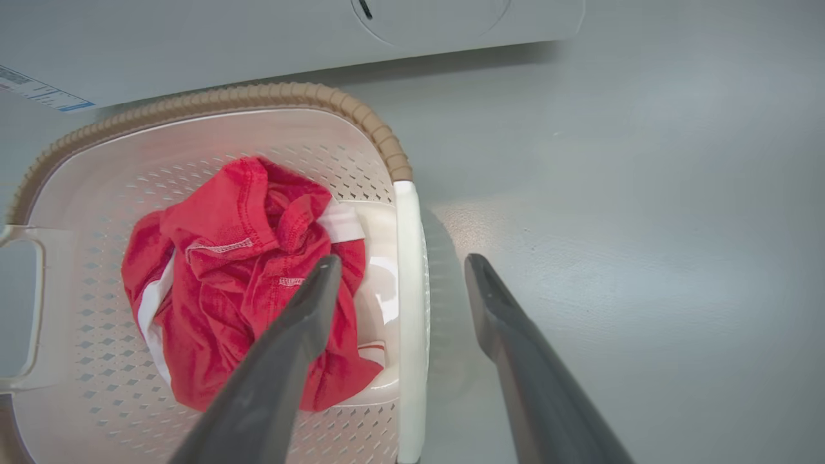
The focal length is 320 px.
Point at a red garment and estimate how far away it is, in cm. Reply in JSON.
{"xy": [245, 234], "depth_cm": 20.7}
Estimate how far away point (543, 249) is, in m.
0.250
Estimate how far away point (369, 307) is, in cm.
24.1
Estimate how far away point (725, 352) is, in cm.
20.1
